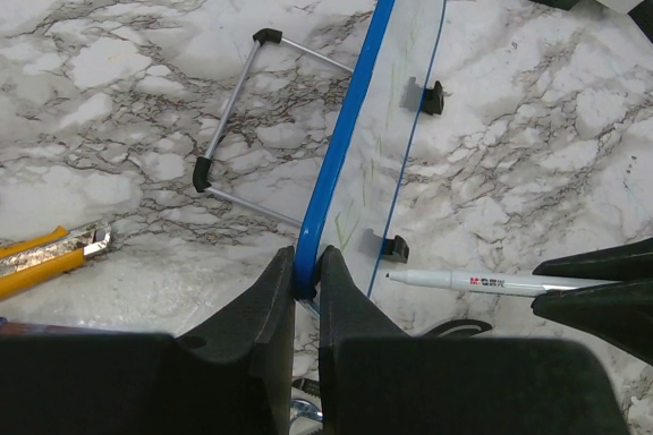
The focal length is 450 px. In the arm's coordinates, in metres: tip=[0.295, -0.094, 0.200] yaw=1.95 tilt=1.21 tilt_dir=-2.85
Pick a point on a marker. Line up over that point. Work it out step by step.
Marker: pixel (460, 281)
Spot straight below the gripper: (310, 258)
Error right in the picture ~ 0.079 m
Error up in the picture ~ 0.002 m
Picture right, in the arm's axes = (cos(yaw), sin(yaw)) = (cos(1.95), sin(1.95)) = (-0.370, 0.929)
Picture up, in the arm's axes = (-sin(yaw), cos(yaw)) = (-0.929, -0.370)
Move = error right * picture right + error up * picture up = 0.079 * (-0.370, 0.929) + 0.002 * (-0.929, -0.370) = (-0.031, 0.073) m
New position = tip + move = (0.295, -0.094) + (-0.031, 0.073) = (0.264, -0.021) m
Length of the move = sqrt((-0.031)**2 + 0.073**2) = 0.079 m
Lined up to begin with (within 0.02 m)? 0.079 >= 0.02, so no
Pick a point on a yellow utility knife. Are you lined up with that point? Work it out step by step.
Yellow utility knife: pixel (0, 273)
Spot straight below the gripper: (310, 258)
Error right in the picture ~ -0.167 m
Error up in the picture ~ 0.017 m, after correcting for the viewing angle (in raw pixels, the point is below the landing spot)
Picture right, in the arm's axes = (cos(yaw), sin(yaw)) = (cos(1.95), sin(1.95)) = (-0.370, 0.929)
Picture up, in the arm's axes = (-sin(yaw), cos(yaw)) = (-0.929, -0.370)
Move = error right * picture right + error up * picture up = -0.167 * (-0.370, 0.929) + 0.017 * (-0.929, -0.370) = (0.046, -0.161) m
New position = tip + move = (0.295, -0.094) + (0.046, -0.161) = (0.341, -0.255) m
Length of the move = sqrt(0.046**2 + (-0.161)**2) = 0.167 m
Lined up (within 0.02 m)? 0.167 >= 0.02, so no
